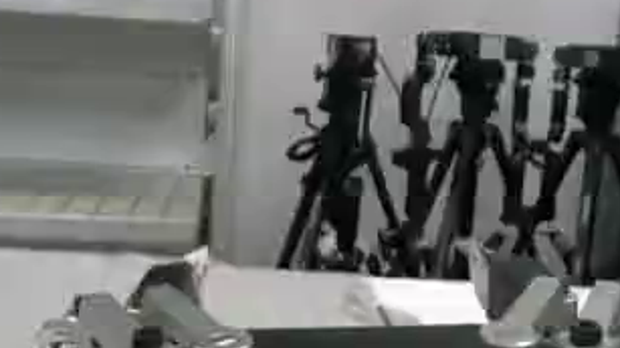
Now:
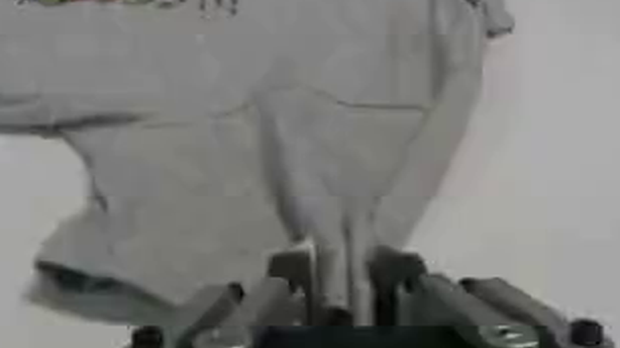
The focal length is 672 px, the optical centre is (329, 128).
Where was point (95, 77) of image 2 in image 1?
out of view
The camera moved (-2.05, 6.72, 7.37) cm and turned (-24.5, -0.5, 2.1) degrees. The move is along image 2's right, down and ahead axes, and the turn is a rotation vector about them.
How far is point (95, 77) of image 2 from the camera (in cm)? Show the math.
Same point in image 1: out of view, so can't triangulate
Depth ≈ 33.7 cm
